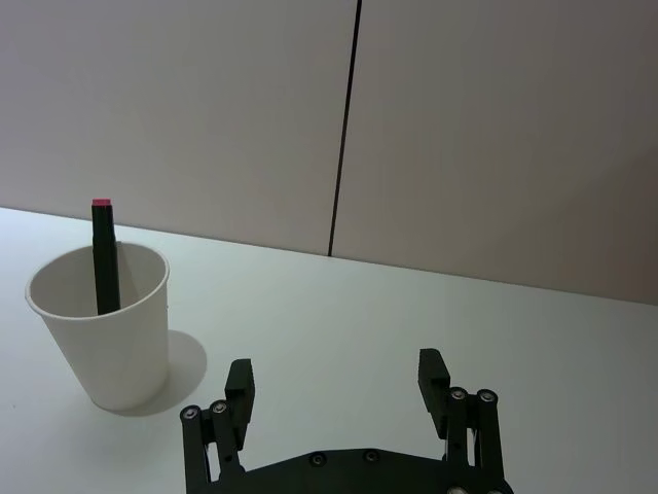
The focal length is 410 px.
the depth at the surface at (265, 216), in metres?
0.508 m.
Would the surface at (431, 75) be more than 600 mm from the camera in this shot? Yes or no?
No.
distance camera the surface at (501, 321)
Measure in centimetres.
45.8 cm.
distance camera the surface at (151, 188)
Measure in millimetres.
508 mm.
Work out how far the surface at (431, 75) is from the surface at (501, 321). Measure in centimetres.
27.7 cm.
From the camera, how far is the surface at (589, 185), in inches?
16.6 in.
